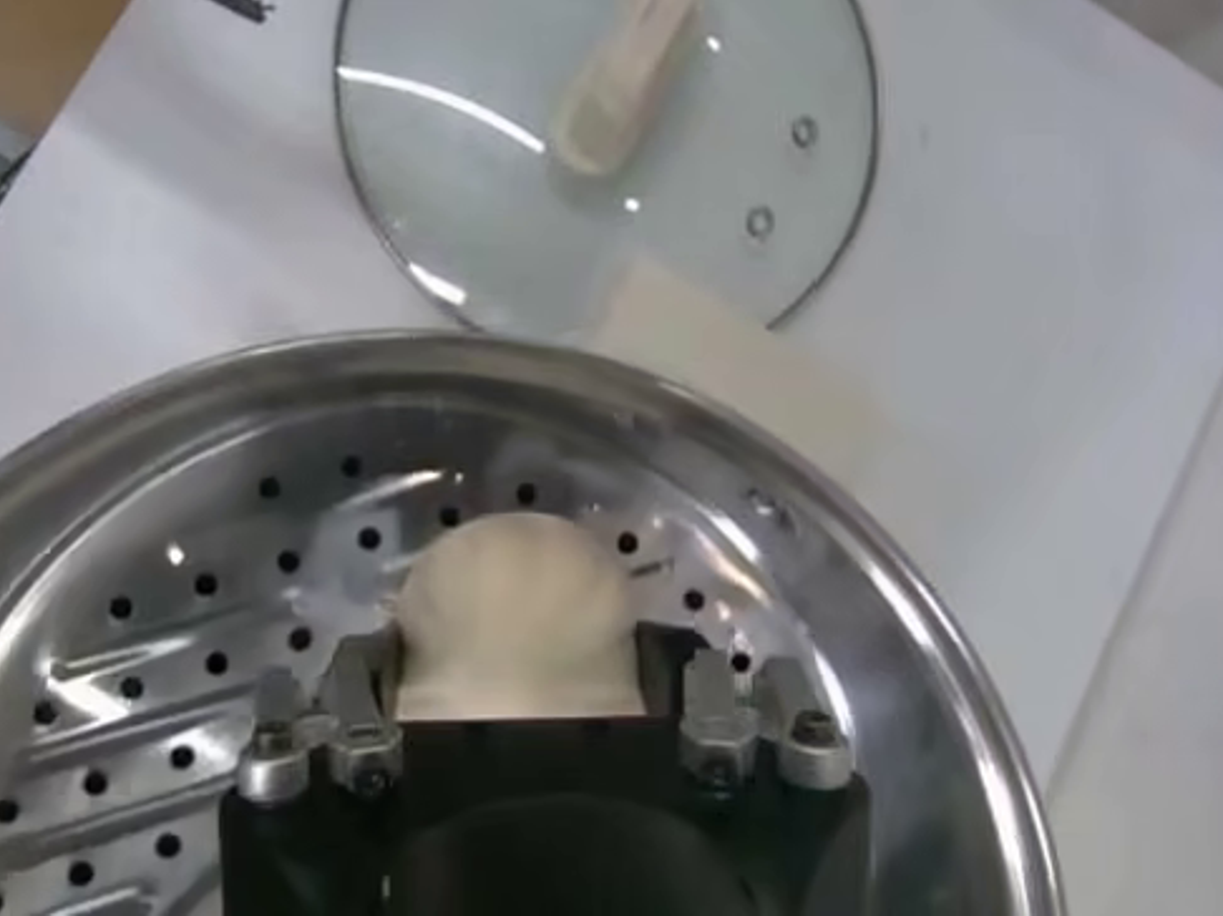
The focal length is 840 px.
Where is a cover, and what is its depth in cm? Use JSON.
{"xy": [444, 142], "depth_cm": 41.6}
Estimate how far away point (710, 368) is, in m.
0.422
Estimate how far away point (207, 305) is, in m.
0.399
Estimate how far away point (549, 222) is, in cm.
41.7
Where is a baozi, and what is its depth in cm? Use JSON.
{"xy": [507, 595], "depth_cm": 23.0}
